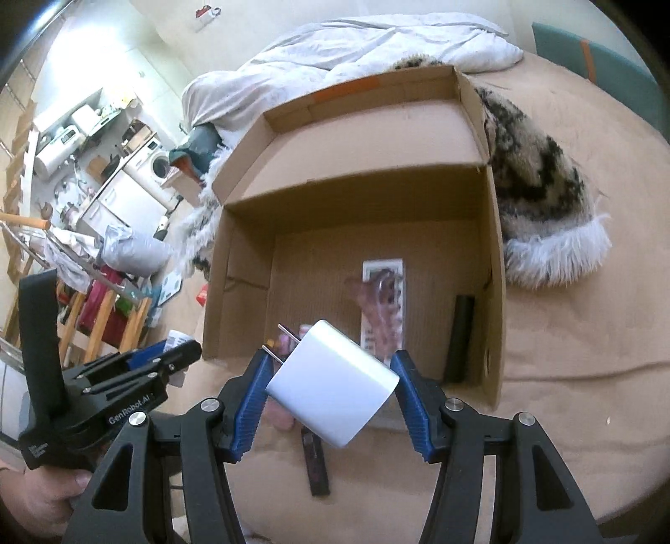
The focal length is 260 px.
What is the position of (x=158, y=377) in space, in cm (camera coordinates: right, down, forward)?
(-10.3, 5.1, 12.0)

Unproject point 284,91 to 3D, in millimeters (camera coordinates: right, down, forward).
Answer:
(-106, -432, 433)

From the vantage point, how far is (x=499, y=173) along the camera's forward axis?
0.791 ft

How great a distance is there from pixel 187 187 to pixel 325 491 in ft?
3.514

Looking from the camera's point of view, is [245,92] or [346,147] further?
[245,92]

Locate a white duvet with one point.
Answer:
(355, 45)

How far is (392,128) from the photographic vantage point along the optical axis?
0.747 ft

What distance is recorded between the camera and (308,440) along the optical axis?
0.239 meters

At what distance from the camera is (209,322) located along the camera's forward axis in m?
0.263

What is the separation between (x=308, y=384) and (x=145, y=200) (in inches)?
119.25

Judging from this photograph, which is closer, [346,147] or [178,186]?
[346,147]

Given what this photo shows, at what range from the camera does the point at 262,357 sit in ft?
0.353

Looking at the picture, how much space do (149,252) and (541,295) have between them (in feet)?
7.205

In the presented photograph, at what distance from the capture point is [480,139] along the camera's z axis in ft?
0.550

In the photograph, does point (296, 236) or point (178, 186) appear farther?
point (178, 186)

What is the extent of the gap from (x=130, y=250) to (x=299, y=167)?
189.3 centimetres

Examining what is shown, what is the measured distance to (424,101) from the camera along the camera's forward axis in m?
0.245

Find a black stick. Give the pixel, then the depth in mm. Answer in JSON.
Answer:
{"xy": [316, 464], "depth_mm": 221}

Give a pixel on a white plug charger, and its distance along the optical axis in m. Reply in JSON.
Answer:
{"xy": [332, 387], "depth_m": 0.097}

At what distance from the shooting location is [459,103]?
0.218 meters
